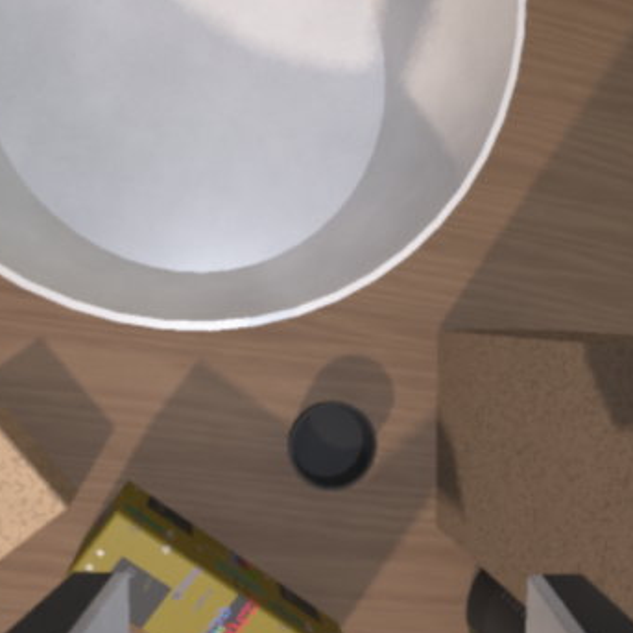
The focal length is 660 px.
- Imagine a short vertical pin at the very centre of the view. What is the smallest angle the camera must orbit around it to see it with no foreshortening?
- ~80 degrees
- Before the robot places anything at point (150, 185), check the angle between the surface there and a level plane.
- ~0 degrees
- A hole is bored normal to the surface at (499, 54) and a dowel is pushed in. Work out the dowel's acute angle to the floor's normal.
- ~84 degrees
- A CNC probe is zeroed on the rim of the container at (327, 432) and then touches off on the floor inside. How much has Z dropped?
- ~0.010 m
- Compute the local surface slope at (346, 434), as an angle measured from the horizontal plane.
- ~0 degrees
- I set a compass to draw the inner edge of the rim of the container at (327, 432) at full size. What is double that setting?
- ~0.028 m
